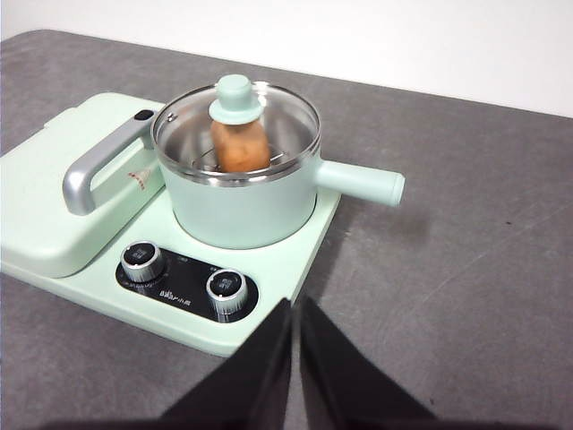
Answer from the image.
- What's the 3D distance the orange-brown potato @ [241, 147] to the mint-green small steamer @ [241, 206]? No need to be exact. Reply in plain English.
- My estimate is 62mm.
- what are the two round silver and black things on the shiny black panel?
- they're control knobs for the cooker.
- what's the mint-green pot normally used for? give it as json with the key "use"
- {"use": "cooking food"}
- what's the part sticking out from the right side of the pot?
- the pot's handle
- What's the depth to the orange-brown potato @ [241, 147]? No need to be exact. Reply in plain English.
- Maybe 375mm.
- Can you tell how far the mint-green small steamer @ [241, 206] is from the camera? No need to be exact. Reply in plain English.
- Looks like 348mm.
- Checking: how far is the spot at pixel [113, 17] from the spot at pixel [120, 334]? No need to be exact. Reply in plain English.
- 725mm
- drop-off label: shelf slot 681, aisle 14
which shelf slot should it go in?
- slot 681
